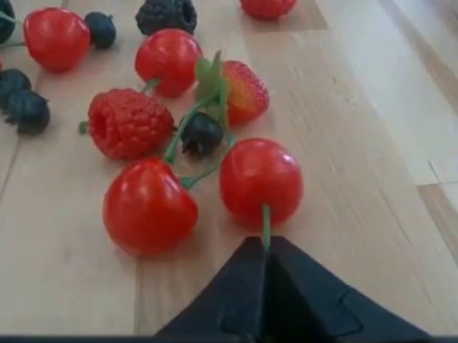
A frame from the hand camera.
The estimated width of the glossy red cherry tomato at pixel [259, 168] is 0.023m.
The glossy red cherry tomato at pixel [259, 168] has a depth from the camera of 0.108m.
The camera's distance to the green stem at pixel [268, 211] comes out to 0.110m.
